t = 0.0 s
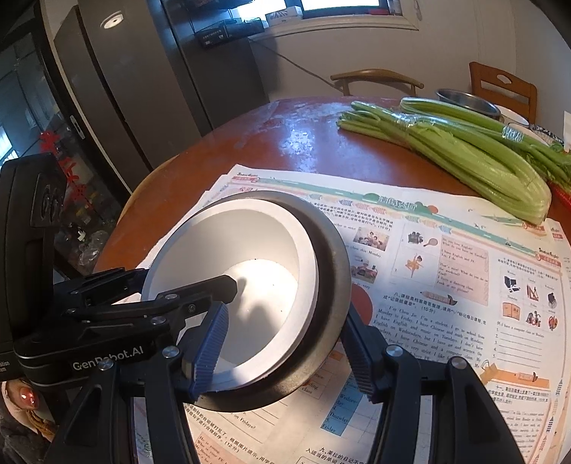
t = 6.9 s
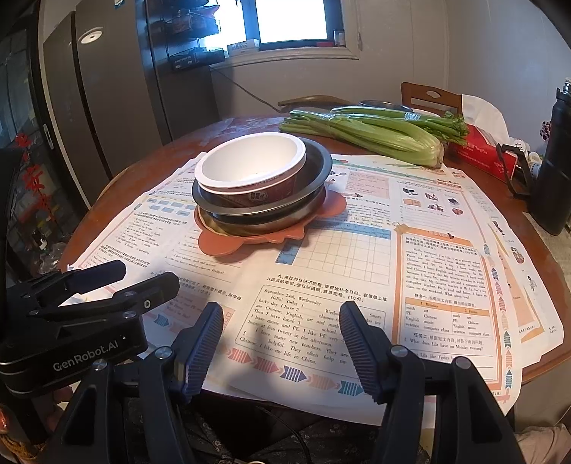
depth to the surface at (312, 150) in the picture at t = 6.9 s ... 0.243 m
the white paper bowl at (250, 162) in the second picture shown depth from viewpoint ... 0.255 m
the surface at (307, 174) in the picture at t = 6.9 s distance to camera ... 0.218 m
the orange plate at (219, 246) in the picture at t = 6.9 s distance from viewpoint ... 0.208 m
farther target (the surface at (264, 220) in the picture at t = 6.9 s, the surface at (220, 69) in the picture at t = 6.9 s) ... the surface at (220, 69) in the picture at t = 6.9 s
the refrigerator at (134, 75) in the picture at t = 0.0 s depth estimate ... 0.656 m
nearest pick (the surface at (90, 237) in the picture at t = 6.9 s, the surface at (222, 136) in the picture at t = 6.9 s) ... the surface at (90, 237) in the picture at t = 6.9 s
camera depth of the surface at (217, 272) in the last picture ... 0.214 m
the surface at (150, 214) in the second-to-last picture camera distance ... 0.364 m
